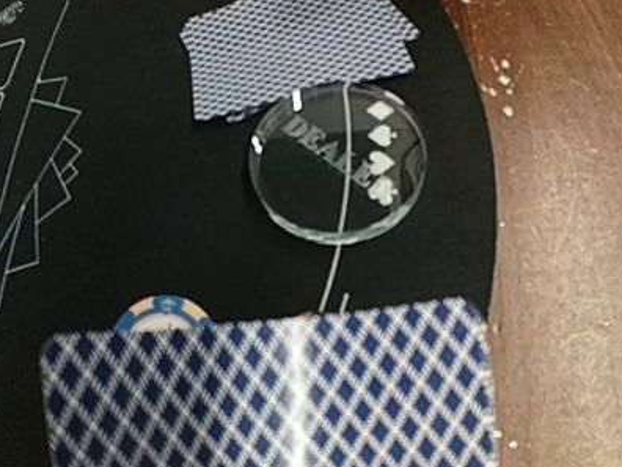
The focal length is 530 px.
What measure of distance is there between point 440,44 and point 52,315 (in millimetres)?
182

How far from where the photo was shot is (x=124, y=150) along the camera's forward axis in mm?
200

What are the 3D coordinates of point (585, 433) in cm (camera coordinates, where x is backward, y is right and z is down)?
(-14.1, 8.6, 6.0)

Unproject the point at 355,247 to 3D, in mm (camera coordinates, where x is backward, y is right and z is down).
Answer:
(-171, 15, 5)

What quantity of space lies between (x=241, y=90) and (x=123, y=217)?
66mm

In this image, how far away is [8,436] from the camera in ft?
0.535

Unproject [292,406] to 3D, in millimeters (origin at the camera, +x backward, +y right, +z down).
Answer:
(-61, -2, 21)

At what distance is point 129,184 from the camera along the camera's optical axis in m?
0.194

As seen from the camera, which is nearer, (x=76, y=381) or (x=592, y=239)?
(x=76, y=381)

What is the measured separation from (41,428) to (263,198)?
4.49 inches

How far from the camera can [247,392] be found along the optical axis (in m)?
0.061

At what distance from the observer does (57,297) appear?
0.593 feet

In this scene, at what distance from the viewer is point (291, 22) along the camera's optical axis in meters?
0.211

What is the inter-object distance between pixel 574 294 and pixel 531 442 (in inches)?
1.96

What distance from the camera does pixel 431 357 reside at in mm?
66

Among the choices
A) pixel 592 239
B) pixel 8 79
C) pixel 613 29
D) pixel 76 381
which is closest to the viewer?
pixel 76 381

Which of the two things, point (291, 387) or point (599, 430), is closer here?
point (291, 387)

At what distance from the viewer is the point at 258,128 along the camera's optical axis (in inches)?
7.38

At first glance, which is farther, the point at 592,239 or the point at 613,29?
the point at 613,29

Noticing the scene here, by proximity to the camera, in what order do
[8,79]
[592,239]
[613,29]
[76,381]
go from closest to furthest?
[76,381]
[592,239]
[613,29]
[8,79]

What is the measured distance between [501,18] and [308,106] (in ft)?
0.312

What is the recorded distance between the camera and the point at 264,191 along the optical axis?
0.587 feet

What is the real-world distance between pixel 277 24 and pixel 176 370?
0.185 metres
